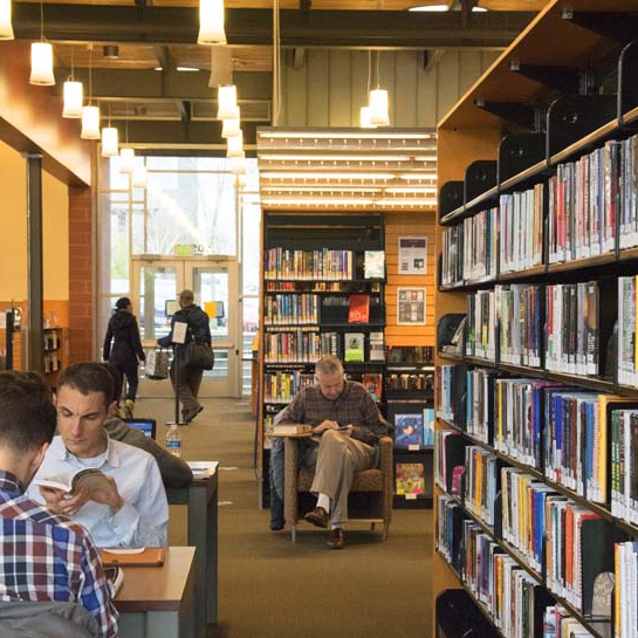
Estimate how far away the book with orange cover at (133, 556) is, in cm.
358.0
